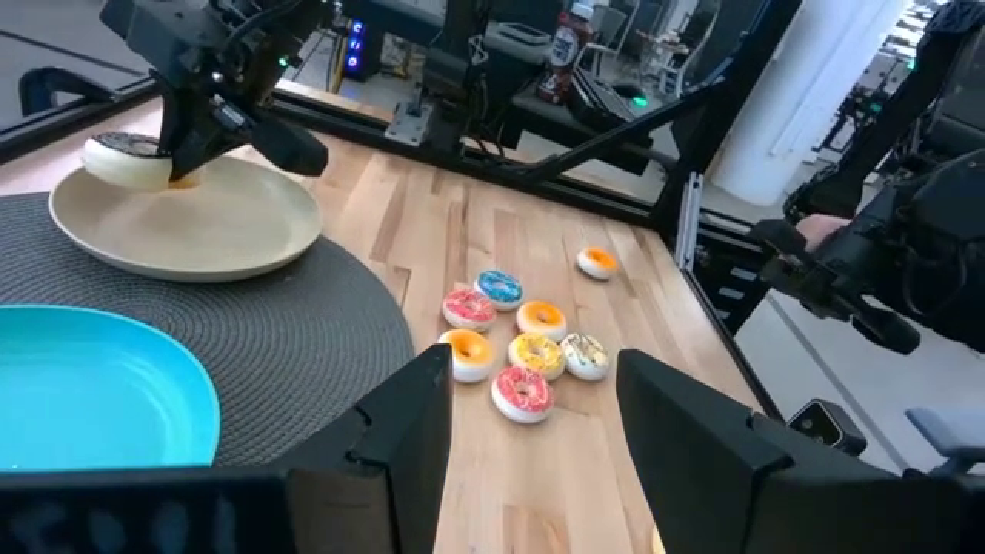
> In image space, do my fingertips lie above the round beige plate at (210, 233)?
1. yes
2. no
2
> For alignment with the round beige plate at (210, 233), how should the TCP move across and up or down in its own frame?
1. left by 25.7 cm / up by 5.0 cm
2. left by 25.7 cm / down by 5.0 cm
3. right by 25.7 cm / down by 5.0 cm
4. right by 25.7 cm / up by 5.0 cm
2
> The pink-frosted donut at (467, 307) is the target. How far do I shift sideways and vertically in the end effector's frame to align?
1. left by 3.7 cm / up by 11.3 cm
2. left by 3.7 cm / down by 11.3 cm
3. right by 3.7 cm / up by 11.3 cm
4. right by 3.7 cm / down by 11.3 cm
2
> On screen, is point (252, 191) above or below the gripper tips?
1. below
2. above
2
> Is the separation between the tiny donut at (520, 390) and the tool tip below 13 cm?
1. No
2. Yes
1
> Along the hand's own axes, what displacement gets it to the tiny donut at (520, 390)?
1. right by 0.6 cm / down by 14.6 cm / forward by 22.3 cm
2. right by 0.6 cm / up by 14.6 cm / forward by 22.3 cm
1
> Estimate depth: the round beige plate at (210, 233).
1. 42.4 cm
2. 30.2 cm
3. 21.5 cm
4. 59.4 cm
1
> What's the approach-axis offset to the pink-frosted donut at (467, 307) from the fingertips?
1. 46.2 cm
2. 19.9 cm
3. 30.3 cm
3
